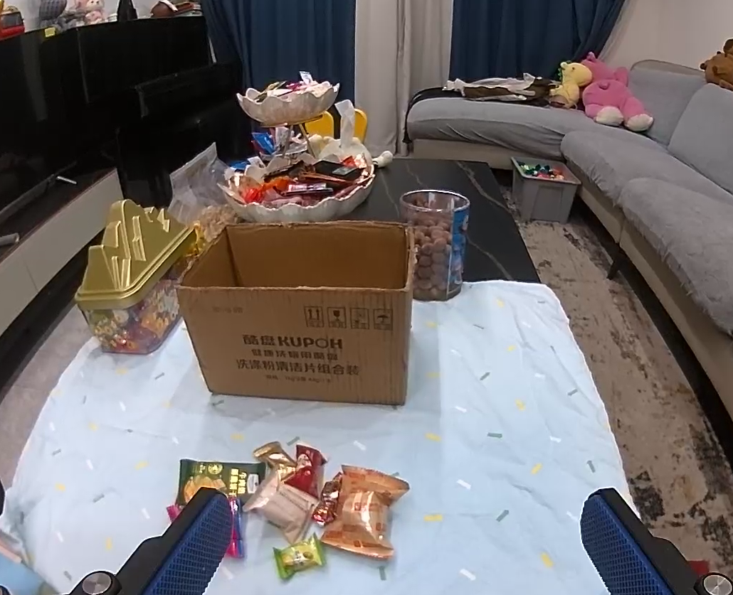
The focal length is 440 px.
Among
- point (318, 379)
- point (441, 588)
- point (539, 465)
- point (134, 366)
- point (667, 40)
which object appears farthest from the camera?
point (667, 40)

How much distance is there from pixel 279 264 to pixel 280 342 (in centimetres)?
15.0

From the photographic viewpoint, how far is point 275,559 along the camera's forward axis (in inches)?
12.54

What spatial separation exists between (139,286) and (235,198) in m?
0.254

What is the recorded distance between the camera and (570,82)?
2.243 m

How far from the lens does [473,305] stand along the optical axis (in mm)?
620

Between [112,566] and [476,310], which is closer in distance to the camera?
[112,566]

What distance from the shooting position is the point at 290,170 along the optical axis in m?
0.845

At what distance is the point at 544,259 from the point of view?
1.562 metres

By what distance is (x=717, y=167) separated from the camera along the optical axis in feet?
4.487

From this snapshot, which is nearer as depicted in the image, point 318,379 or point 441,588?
point 441,588

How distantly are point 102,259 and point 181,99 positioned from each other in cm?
181.3

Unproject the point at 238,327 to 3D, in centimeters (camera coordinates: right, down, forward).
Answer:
(-12.9, 2.7, 42.7)

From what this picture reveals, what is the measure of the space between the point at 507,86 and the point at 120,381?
2.328 meters

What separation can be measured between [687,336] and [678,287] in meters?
0.138

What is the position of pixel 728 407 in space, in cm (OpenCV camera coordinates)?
(81.8, 22.0, 72.2)

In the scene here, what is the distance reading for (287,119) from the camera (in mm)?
766

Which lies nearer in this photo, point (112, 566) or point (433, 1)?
point (112, 566)

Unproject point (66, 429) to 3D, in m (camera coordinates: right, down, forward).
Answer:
(-0.393, 0.150, 0.452)

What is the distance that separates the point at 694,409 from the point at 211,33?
331.2 cm

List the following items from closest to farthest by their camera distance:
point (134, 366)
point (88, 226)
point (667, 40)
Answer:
point (134, 366) → point (88, 226) → point (667, 40)

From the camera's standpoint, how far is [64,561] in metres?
0.304

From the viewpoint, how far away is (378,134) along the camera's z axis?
2.704 meters
